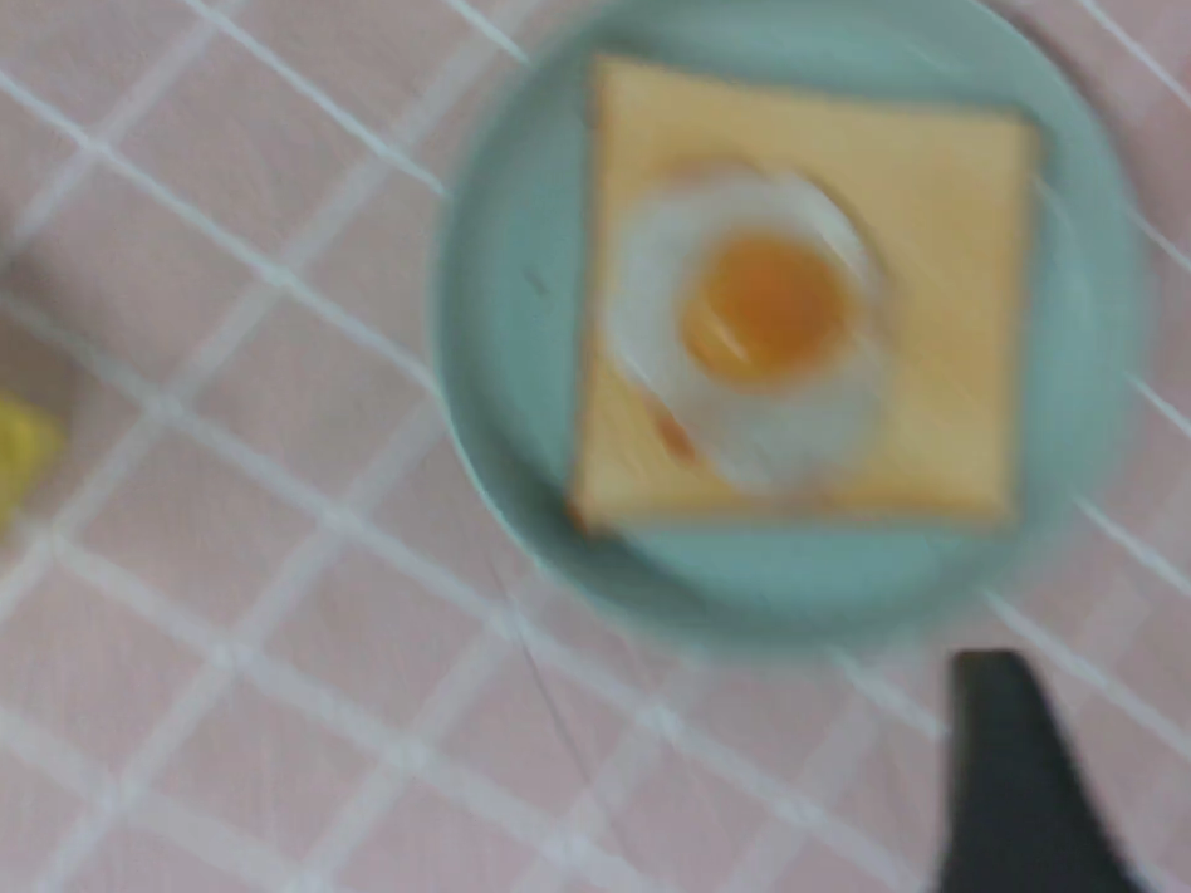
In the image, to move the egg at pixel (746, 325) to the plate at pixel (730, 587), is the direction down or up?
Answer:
down
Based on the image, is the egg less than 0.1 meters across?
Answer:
yes
